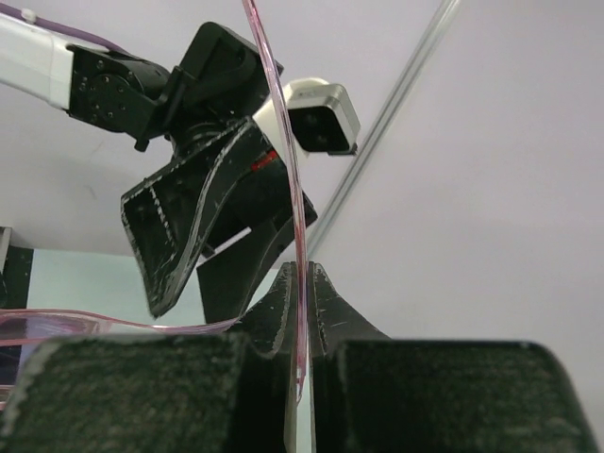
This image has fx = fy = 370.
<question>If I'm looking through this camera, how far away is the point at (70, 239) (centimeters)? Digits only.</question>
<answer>79.2</answer>
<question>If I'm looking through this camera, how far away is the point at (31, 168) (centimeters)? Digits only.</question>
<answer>68.4</answer>
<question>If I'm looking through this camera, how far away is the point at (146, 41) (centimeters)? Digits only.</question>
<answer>63.7</answer>
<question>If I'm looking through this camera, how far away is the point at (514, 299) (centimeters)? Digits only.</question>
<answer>66.9</answer>
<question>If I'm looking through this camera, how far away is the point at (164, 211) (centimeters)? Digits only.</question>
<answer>21.7</answer>
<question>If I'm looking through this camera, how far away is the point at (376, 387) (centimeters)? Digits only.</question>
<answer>3.2</answer>
